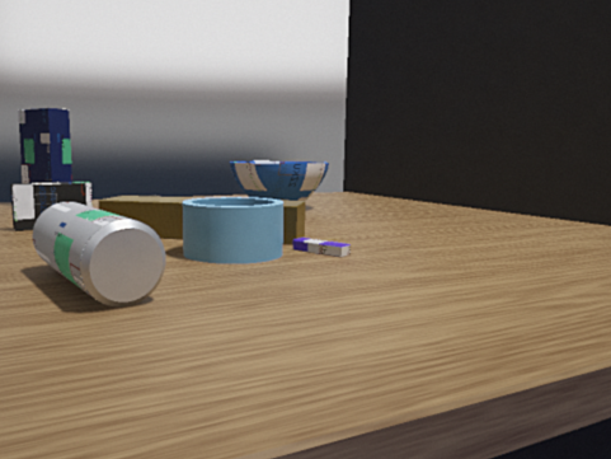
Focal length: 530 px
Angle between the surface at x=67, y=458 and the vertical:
90°
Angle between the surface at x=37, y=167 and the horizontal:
90°
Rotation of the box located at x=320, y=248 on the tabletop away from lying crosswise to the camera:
35°
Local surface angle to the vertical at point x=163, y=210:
0°
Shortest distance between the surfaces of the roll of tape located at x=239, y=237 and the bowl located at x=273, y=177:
257 mm
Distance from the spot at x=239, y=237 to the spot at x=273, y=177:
352 mm
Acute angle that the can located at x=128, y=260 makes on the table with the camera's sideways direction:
51°
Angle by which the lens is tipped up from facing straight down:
82°
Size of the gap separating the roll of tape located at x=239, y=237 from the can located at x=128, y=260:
70 mm
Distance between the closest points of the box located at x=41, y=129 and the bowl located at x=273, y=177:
243 mm
